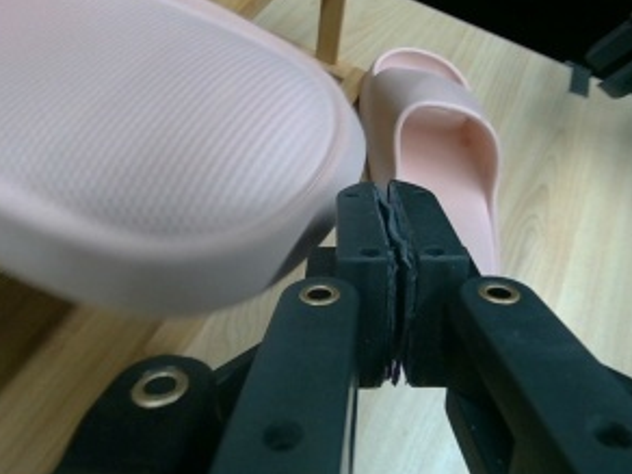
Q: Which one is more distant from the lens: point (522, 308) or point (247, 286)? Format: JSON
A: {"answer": "point (247, 286)"}
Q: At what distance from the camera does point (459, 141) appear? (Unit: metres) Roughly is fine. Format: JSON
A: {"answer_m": 0.36}
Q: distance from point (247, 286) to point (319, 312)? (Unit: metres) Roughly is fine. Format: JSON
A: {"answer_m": 0.05}
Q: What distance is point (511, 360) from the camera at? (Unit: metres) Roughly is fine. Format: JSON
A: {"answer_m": 0.06}
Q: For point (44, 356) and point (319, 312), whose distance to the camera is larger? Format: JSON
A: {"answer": "point (44, 356)"}
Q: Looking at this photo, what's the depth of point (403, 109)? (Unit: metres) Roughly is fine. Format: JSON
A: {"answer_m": 0.32}
